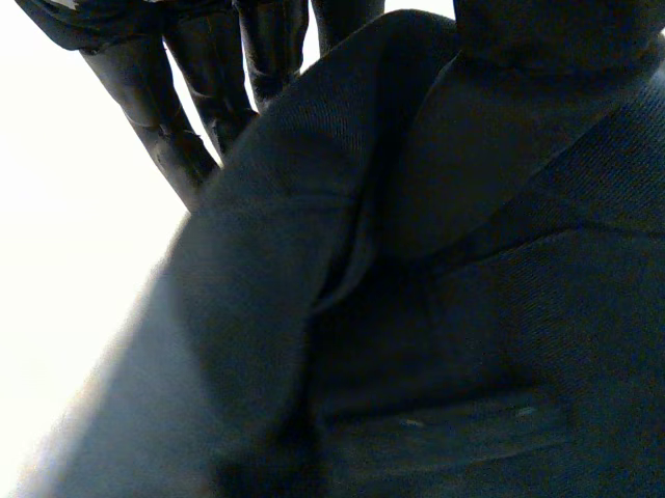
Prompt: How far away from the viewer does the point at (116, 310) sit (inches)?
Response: About 20.5 in from the camera.

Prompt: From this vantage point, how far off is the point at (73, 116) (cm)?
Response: 60.4 cm.

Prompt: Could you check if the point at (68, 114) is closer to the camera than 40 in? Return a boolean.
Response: true

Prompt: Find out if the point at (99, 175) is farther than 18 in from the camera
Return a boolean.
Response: true

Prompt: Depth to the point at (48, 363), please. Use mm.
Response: I'd say 489 mm.

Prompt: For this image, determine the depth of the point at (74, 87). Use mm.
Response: Somewhere near 621 mm.

